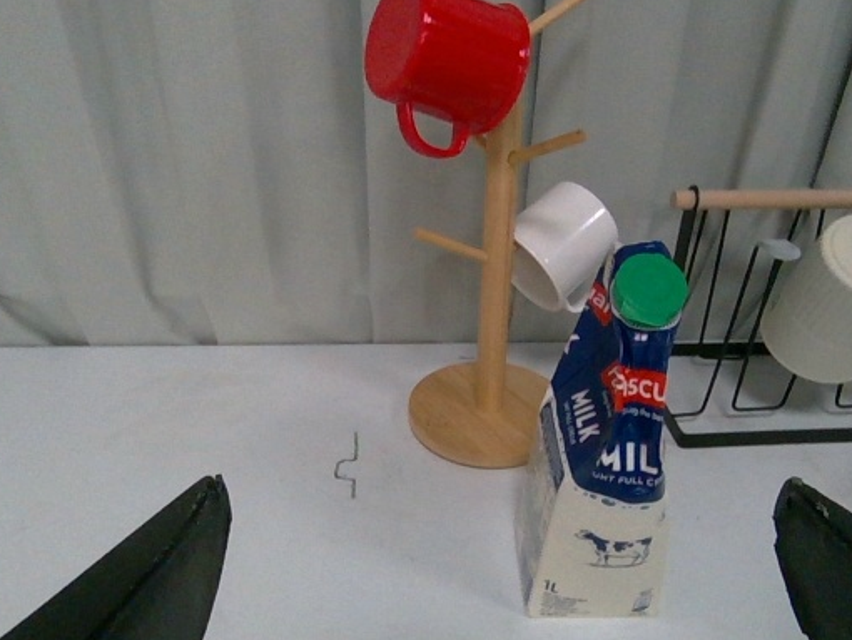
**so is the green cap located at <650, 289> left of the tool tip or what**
No.

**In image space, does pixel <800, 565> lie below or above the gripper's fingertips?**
Below.

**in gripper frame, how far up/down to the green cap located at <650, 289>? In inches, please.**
1.9 down

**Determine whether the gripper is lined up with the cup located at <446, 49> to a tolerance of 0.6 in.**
No.

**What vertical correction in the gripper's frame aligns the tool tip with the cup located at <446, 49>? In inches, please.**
1.2 up

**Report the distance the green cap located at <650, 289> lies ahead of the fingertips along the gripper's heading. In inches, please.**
6.6

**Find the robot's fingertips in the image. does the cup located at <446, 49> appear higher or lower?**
Higher.

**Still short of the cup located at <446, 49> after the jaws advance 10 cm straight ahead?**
Yes.

